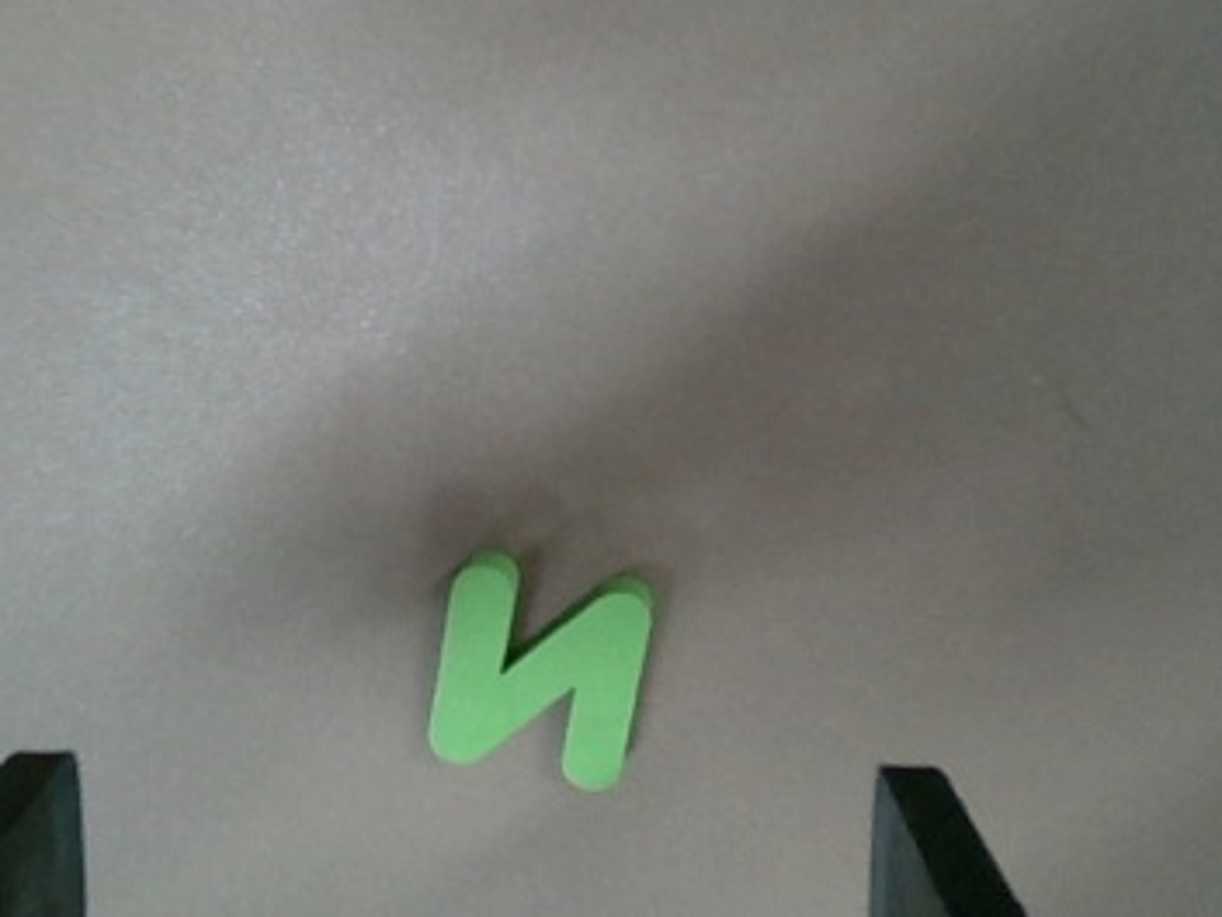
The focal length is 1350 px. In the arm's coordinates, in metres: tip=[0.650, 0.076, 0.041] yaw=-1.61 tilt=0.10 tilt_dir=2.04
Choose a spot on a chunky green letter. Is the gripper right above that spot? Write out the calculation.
Chunky green letter: pixel (588, 654)
Spot straight below the gripper: (516, 698)
Error right in the picture ≈ 0.011 m
Error up in the picture ≈ 0.007 m
Picture right, in the arm's axes = (cos(yaw), sin(yaw)) = (cos(-1.61), sin(-1.61)) = (-0.039, -0.999)
Picture up, in the arm's axes = (-sin(yaw), cos(yaw)) = (0.999, -0.039)
Move = error right * picture right + error up * picture up = 0.011 * (-0.039, -0.999) + 0.007 * (0.999, -0.039) = (0.007, -0.011) m
Target = tip + move = (0.650, 0.076) + (0.007, -0.011) = (0.657, 0.065) m
Length of the move = sqrt(0.007^2 + (-0.011)^2) = 0.013 m
Lined up (within 0.02 m)? 0.013 < 0.02, so yes
